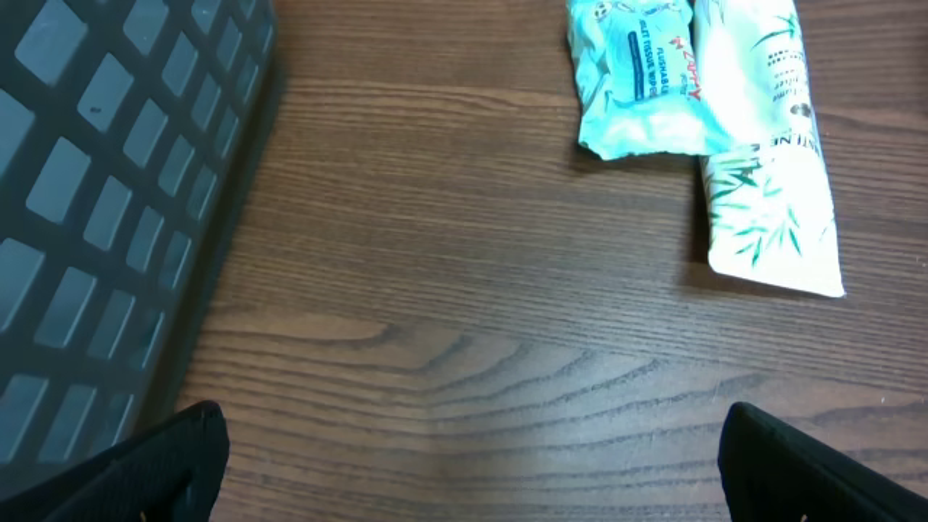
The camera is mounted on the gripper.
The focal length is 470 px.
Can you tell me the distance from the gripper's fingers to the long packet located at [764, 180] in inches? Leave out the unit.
8.0
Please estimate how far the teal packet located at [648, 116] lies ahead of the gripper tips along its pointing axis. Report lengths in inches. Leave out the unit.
7.3
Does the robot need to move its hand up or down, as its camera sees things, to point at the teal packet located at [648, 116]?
up
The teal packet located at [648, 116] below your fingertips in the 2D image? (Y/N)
N
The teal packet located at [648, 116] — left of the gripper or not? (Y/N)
N
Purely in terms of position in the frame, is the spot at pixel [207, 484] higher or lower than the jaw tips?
lower
